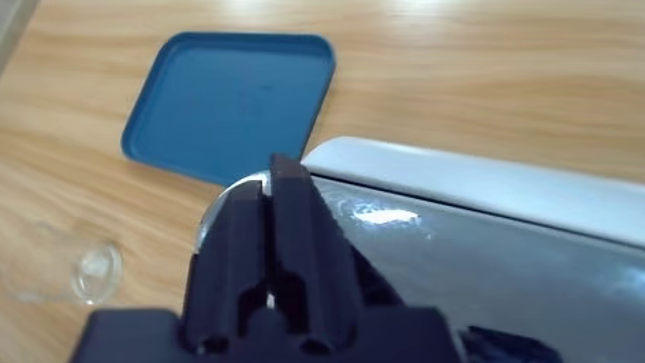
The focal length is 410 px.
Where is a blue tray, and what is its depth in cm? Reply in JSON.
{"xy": [226, 100], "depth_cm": 40.8}
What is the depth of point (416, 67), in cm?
33.1
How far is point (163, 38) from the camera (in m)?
0.48
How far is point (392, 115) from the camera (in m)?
0.33
